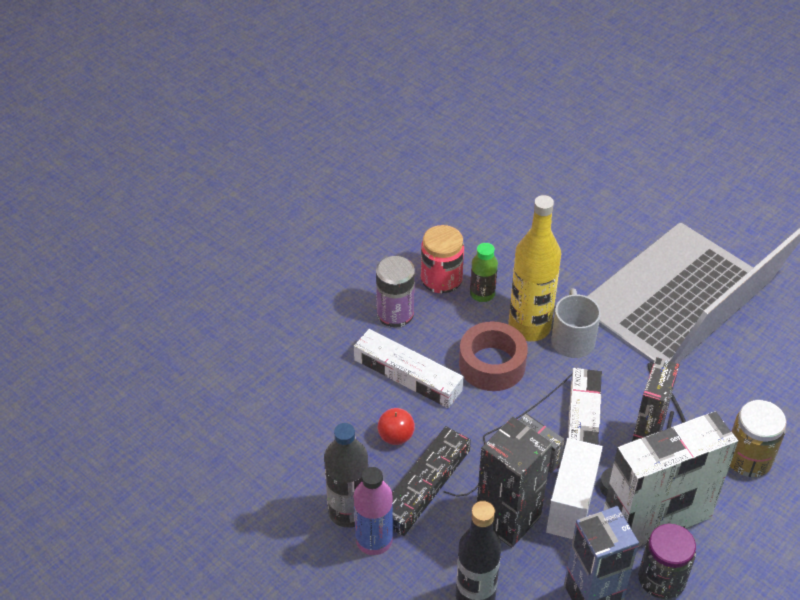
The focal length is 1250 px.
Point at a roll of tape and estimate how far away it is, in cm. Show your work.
Location: (492, 372)
Opposite edges: (493, 322), (493, 390)
Apparent size = 390 − 322 = 68 px
True size ≈ 12.2 cm
Depth = focal length × true size / apparent size = 1250 × 12.2 / 68 = 224.3 cm
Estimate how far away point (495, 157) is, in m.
2.514
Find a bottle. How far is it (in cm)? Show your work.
Location: (478, 557)
Opposite edges: (458, 549), (500, 552)
Apparent size = √((500 − 458)² + (552 − 549)²) = 42 px
True size ≈ 5.8 cm
Depth = focal length × true size / apparent size = 1250 × 5.8 / 42 = 172.6 cm
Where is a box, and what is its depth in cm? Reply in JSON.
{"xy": [656, 398], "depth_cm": 188.9}
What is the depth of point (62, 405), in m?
2.099
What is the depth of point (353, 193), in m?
2.444
